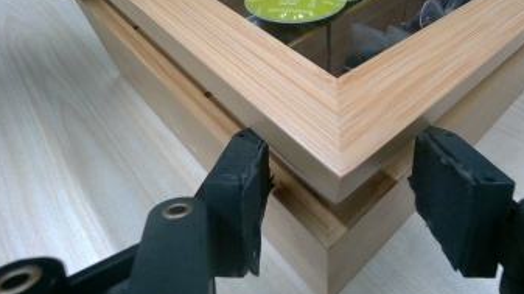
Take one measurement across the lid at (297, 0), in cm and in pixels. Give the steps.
Real span ≈ 5.3 cm
Endpoints: (244, 0), (345, 0)
Span in the image = 345 - 244 = 101 px
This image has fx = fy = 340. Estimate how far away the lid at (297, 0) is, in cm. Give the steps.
Depth = focal length · real span / span in the image = 340 · 5.3 / 101 = 17.8 cm
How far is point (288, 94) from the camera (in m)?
0.086
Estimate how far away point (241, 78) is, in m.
0.089
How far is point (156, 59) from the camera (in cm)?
15.6
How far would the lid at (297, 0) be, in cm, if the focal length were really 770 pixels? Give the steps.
Depth = focal length · real span / span in the image = 770 · 5.3 / 101 = 40.4 cm
